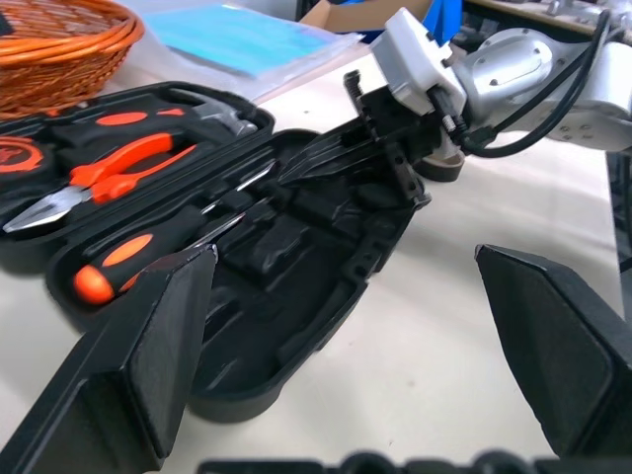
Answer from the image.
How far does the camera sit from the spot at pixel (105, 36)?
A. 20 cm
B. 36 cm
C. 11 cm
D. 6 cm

B

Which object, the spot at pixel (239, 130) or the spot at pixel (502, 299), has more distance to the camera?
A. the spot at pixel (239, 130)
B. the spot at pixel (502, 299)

A

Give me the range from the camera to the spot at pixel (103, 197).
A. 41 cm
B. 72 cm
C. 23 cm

C

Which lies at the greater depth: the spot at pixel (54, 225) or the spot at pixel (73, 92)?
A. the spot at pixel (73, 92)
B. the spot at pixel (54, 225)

A

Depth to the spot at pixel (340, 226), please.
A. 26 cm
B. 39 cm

A

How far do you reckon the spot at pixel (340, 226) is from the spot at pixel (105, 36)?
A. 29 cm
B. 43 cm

A

